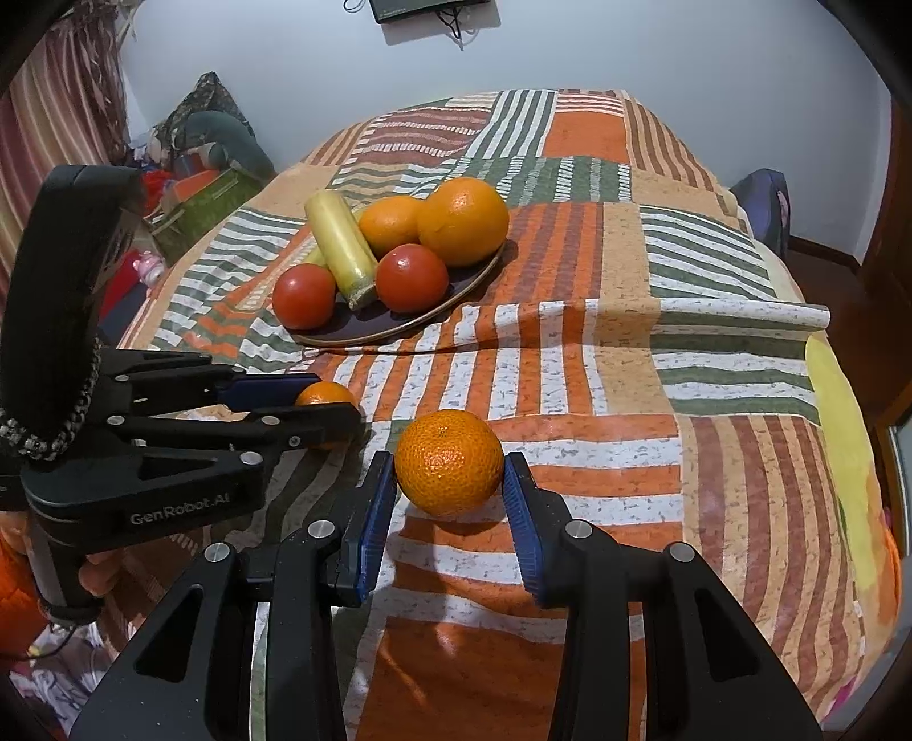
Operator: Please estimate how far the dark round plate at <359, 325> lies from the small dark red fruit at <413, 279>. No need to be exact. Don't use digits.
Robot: Fifty-eight millimetres
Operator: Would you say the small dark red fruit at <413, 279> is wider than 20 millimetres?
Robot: Yes
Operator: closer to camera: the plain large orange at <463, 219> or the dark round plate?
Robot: The plain large orange
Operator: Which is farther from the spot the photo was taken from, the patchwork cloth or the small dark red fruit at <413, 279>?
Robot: The small dark red fruit
